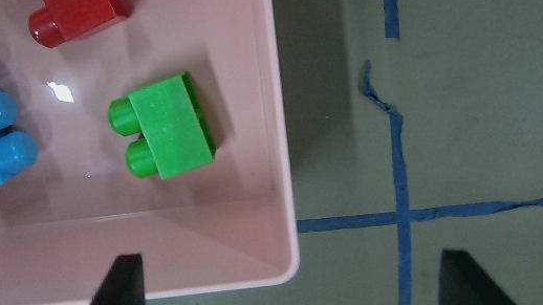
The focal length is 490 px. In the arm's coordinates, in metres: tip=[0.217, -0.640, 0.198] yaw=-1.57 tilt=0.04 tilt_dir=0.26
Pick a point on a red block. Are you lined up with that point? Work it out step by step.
Red block: pixel (84, 7)
Spot straight below the gripper: (277, 182)
Error right in the picture ≈ -0.118 m
Error up in the picture ≈ 0.099 m
Picture right, in the arm's axes = (cos(yaw), sin(yaw)) = (cos(-1.57), sin(-1.57)) = (0.001, -1.000)
Picture up, in the arm's axes = (-sin(yaw), cos(yaw)) = (1.000, 0.001)
Move = error right × picture right + error up × picture up = -0.118 × (0.001, -1.000) + 0.099 × (1.000, 0.001) = (0.099, 0.118) m
New position = tip + move = (0.217, -0.640) + (0.099, 0.118) = (0.316, -0.522) m
Distance to move = √(0.099² + 0.118²) = 0.154 m
Lined up (within 0.02 m)? 0.154 ≥ 0.02, so no
